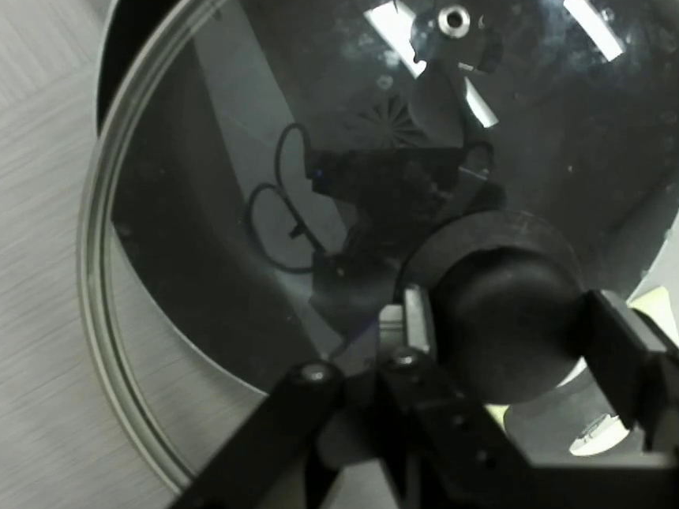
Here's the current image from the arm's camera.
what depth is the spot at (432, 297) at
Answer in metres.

0.156 metres

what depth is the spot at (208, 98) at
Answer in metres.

0.189 metres

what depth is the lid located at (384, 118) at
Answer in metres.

0.191 metres

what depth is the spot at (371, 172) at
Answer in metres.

0.197 metres

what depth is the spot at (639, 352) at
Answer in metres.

0.127 metres

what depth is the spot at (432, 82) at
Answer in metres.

0.189 metres

